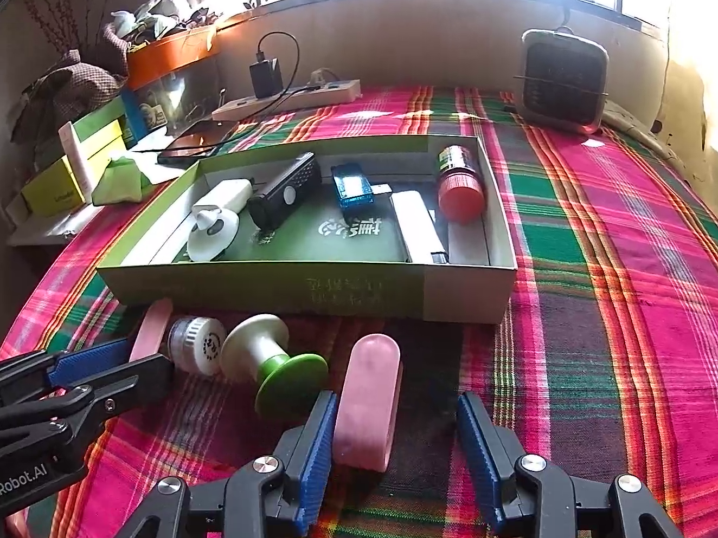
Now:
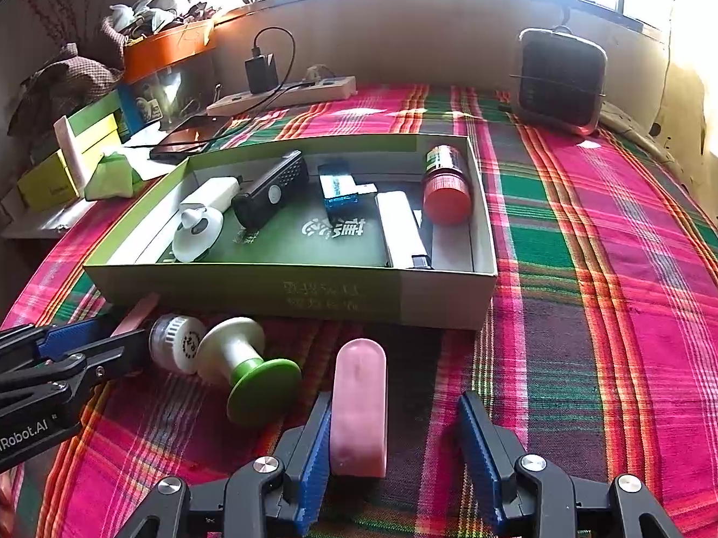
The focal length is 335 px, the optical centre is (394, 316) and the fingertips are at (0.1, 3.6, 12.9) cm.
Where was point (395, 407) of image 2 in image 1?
[419, 399]
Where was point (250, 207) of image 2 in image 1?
[266, 208]
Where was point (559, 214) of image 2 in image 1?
[568, 211]
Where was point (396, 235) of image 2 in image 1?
[412, 234]
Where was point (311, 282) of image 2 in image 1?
[334, 278]
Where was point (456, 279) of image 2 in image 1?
[477, 273]
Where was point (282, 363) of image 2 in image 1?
[309, 358]
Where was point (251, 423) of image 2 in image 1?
[276, 419]
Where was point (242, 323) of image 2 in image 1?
[266, 320]
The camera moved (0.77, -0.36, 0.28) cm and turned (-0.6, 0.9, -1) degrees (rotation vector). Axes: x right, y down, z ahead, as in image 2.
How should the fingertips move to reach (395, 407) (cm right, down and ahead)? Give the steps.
Same point in image 1: (419, 399)
Lens distortion: too large to triangulate
Estimated depth ≈ 12.9 cm
Right of the camera = (x - centre x) × depth / focal length = (395 - 394) × 12.9 / 335 = 0.0 cm
Down from the camera = (y - centre y) × depth / focal length = (407 - 316) × 12.9 / 335 = 3.5 cm
From the fingertips = (right, down, depth) - fingertips = (0.0, 3.5, 12.9) - (0.1, 3.6, 12.9) = (-0.1, -0.1, 0.0) cm
Between the fingers? yes
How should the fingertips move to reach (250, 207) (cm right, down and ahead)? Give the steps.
Same point in image 1: (266, 208)
Lens distortion: too large to triangulate
Estimated depth ≈ 19.1 cm
Right of the camera ≈ -9.2 cm
Down from the camera ≈ -7.0 cm
From the fingertips = (right, down, depth) - fingertips = (-9.2, -7.0, 19.1) - (0.1, 3.6, 12.9) = (-9.3, -10.6, 6.2) cm
Between the fingers? no
